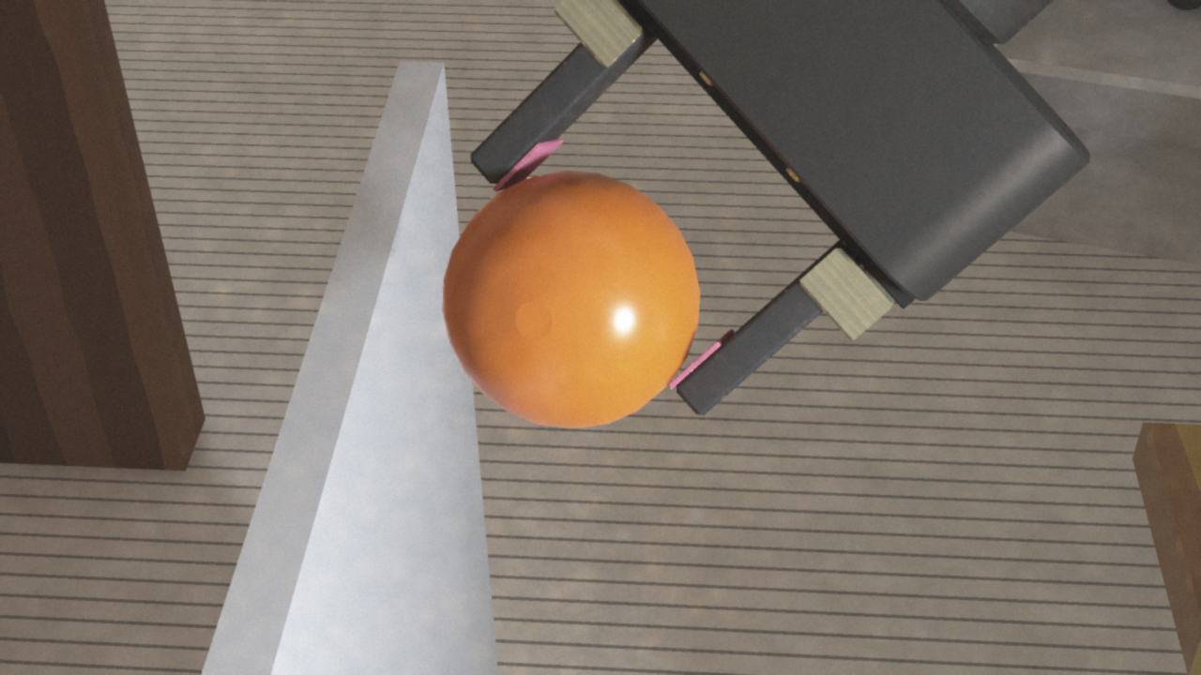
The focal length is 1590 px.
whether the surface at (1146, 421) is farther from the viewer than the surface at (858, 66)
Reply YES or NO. YES
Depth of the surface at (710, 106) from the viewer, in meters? about 2.17 m
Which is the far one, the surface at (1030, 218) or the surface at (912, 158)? the surface at (1030, 218)
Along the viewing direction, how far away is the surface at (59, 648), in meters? about 1.48 m
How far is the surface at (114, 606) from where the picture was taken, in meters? about 1.52 m
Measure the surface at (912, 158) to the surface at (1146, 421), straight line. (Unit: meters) about 1.39 m
